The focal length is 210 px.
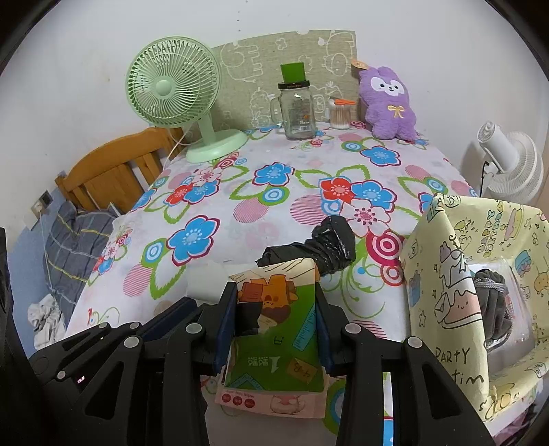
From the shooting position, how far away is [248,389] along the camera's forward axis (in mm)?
82

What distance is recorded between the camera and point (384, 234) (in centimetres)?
23.3

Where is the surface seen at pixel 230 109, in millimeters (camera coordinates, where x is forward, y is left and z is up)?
(540, 125, 373)

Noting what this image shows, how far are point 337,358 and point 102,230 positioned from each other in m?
0.98

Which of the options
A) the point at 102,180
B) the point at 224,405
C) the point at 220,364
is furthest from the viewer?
the point at 102,180

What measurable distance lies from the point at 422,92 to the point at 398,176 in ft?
1.35

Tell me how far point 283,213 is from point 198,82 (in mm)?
310

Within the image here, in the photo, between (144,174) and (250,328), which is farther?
(144,174)

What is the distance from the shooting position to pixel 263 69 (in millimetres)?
444

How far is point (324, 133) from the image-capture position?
46.8 centimetres

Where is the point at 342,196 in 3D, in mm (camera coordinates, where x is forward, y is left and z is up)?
(291, -102, 56)

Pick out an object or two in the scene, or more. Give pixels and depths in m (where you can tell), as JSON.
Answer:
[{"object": "yellow cartoon-print fabric bin", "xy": [456, 295]}, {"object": "soft green tissue pack", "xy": [278, 343], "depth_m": 0.089}]

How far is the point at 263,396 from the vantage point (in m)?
0.13

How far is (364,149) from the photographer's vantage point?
38.6 cm

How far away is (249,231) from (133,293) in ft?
0.61

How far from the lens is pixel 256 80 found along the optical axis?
18.52 inches

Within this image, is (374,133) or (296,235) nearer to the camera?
(296,235)

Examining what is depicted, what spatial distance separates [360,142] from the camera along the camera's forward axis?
409 millimetres
